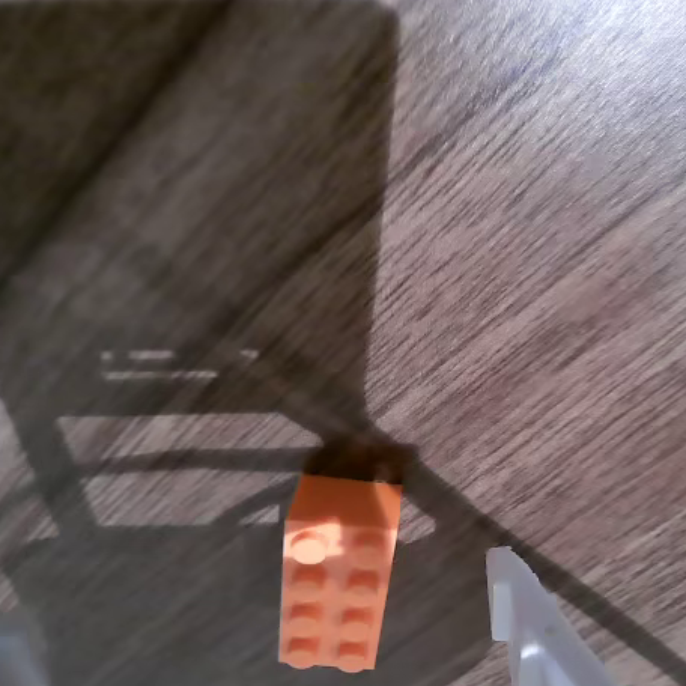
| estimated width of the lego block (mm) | 17 |
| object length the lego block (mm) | 35 |
